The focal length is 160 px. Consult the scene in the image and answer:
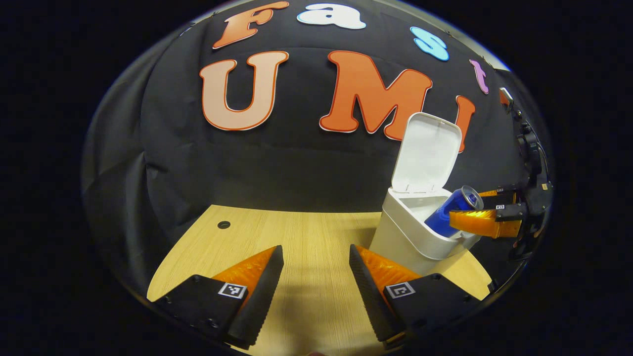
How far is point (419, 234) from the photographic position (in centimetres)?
19.4

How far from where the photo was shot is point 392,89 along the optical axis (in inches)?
15.23

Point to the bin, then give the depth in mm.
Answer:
[410,242], 211 mm

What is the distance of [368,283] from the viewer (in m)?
0.08

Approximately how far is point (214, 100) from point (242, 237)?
525 mm

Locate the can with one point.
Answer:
[443, 217]

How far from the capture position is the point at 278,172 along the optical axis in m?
0.53

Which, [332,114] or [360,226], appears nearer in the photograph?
[332,114]

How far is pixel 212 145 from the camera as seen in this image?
444mm

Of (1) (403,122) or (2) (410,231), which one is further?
(1) (403,122)

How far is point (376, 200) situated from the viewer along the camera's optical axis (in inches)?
24.70

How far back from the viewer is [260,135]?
0.45 m

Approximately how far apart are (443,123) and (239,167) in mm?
613

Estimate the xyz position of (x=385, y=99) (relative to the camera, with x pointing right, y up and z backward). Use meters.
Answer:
(0.223, 0.297, -0.408)

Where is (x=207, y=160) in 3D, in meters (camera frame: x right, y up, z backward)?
(-0.386, 0.083, -0.468)

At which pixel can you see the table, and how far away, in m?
(296, 232), 0.534 m

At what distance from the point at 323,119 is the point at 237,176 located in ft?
1.20

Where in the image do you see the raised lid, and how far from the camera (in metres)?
[428, 148], 0.280 metres

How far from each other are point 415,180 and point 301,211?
0.45 metres

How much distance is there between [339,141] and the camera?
487 mm

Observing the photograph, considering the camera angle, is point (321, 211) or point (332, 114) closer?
point (332, 114)
